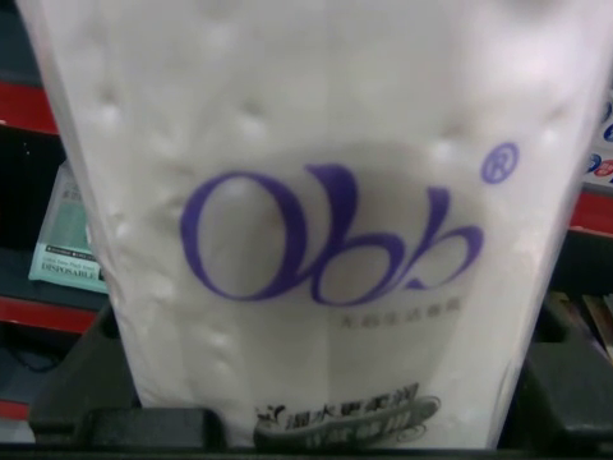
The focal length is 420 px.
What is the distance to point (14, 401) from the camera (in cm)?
91.9

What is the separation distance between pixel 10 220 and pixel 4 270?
112mm

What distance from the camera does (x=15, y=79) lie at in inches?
14.85

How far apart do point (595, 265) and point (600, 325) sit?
14.7 cm

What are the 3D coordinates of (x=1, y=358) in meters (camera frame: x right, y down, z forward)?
(-0.738, 0.311, 0.967)

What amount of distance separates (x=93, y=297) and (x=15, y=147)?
0.31 meters

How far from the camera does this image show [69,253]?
69.2 cm

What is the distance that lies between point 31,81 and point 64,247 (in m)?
0.39

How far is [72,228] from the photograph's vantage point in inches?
27.51

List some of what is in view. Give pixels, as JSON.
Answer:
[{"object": "tissue pack", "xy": [322, 256]}]

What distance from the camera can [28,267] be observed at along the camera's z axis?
709mm

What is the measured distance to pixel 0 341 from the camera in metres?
0.97

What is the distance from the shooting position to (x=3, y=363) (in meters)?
0.96

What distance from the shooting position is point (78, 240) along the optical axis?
69.3 cm

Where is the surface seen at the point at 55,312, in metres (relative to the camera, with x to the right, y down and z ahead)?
(-0.424, 0.139, 0.681)
